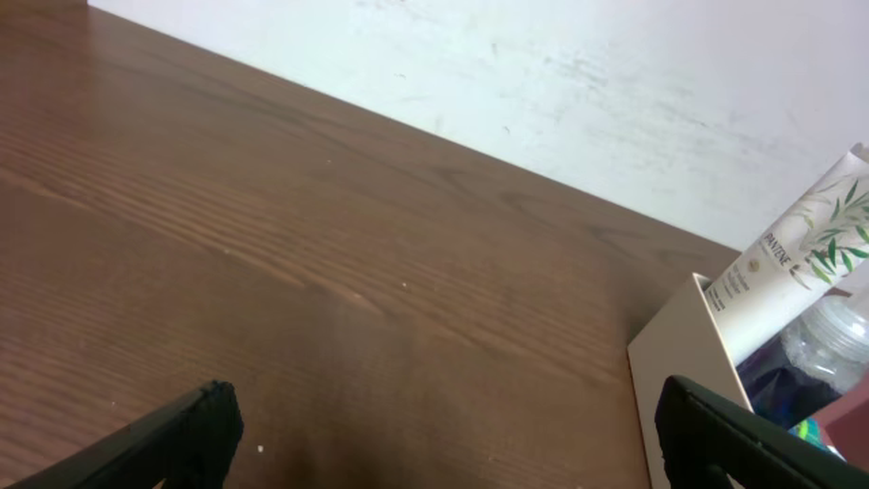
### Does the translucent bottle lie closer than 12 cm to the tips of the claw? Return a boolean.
False

